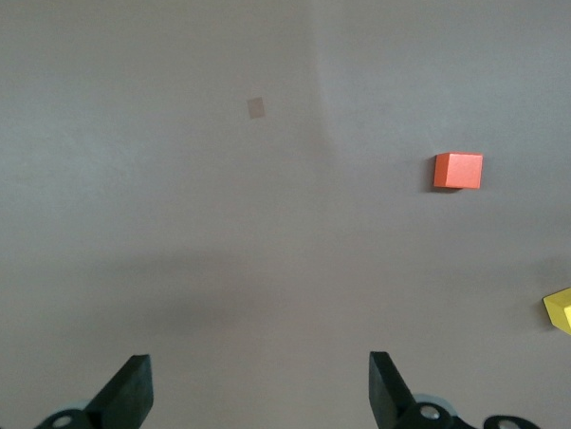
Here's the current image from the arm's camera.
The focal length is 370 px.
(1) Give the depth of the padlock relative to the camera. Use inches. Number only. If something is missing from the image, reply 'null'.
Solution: null
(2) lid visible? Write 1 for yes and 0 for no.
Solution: 0
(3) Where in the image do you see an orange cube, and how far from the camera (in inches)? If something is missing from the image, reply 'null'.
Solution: [458, 171], 20.3 inches
